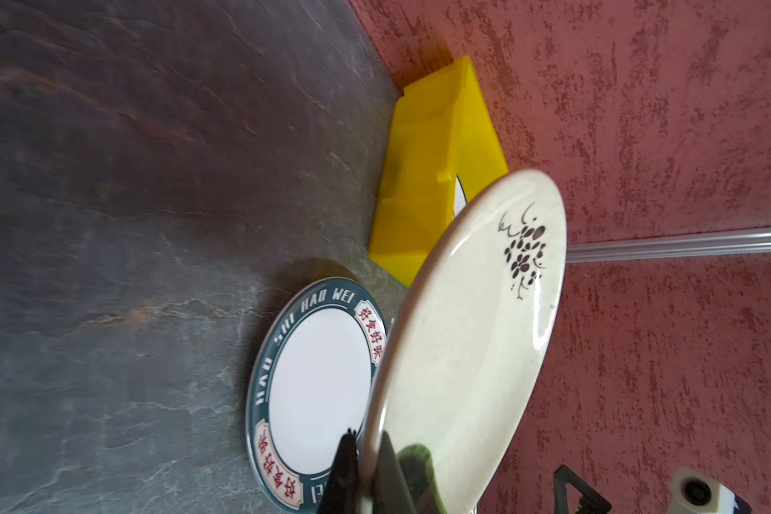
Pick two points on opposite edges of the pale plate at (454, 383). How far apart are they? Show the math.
Physical size ≈ 13.2 cm
Edge pixels: (415, 486), (533, 170)
Apparent size = √((533 - 415)² + (486 - 170)²) = 337 px
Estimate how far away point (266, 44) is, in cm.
25.0
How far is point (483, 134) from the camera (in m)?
0.442
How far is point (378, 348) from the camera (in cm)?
34.2
